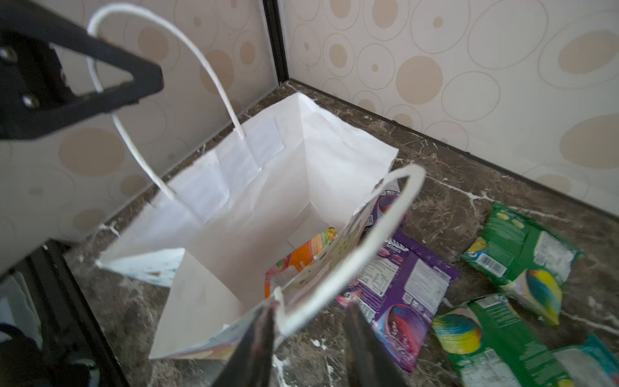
If the robot picked up the green packet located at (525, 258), which way would it have to carry it in the image to reach the bag located at (287, 180), down or up?
=> up
Is the green packet to the left or right of the bag located at (287, 180) in the image?
=> right
Would a 44 cm forward shift leave the gripper's fingertips short of the bag located at (287, 180)? Yes or no?
=> no
